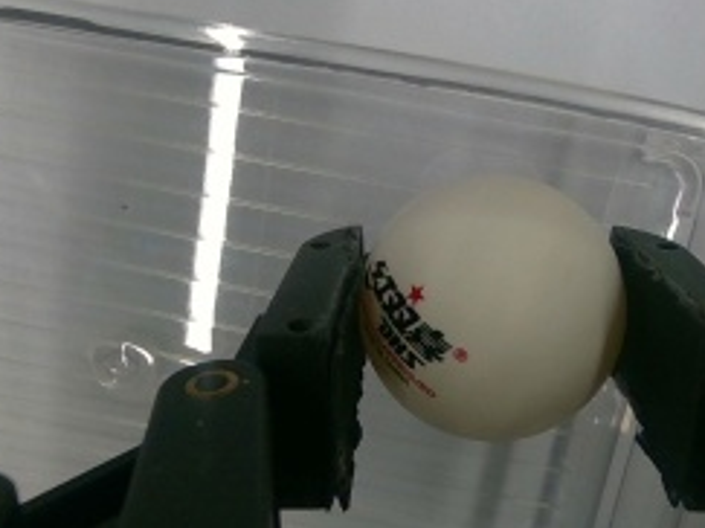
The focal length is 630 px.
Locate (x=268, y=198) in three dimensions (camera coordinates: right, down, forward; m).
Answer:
(-0.019, -0.015, 0.149)

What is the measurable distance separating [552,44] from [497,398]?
9.2 centimetres

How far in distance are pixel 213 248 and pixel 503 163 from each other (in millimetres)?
71

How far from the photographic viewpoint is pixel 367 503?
16.8cm

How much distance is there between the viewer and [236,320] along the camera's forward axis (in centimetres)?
15.9

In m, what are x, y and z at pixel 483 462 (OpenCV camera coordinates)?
(0.034, 0.050, 0.159)

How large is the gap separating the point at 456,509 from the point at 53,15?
15.3cm

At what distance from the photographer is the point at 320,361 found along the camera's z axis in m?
0.071

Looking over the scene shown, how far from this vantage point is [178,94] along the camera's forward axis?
0.146 m

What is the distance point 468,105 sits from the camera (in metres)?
0.135

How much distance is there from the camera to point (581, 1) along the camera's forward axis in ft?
0.411

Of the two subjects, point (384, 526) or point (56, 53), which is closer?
point (56, 53)

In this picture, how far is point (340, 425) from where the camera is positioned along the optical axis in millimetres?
77

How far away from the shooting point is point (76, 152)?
0.154 m

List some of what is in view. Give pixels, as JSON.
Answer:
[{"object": "white ping-pong ball", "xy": [494, 308]}, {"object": "clear plastic tray", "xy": [36, 181]}]

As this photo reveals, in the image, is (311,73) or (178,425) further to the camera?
(311,73)

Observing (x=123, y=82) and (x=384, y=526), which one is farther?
(x=384, y=526)

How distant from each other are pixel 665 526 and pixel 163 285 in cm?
14.1
